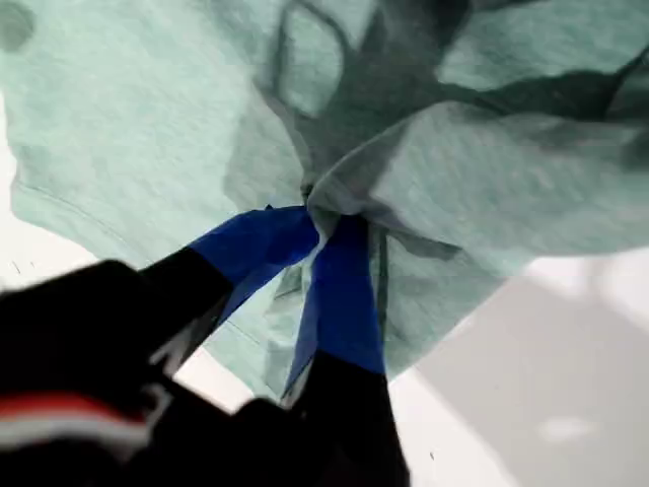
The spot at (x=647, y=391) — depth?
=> 0.130 m
